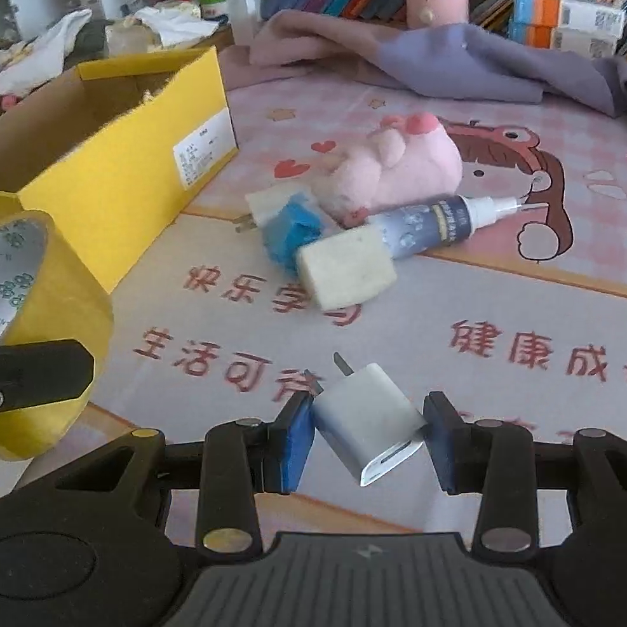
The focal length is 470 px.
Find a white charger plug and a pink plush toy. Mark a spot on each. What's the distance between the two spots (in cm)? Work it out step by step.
White charger plug: pixel (370, 420), depth ≈ 12.9 cm
Pink plush toy: pixel (396, 166), depth ≈ 31.9 cm
Gap across the image ≈ 12.4 cm
Depth gap = 31.9 - 12.9 = 19.0 cm
Straight-line distance = √(gap across the image² + depth gap²) = √(12.4² + 19.0²) = 22.7 cm
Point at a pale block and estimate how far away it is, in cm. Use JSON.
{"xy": [345, 265], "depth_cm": 28.6}
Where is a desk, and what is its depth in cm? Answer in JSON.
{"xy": [605, 312], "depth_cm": 29.0}
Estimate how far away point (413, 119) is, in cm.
31.1
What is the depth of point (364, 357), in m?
0.281
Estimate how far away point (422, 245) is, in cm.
32.3
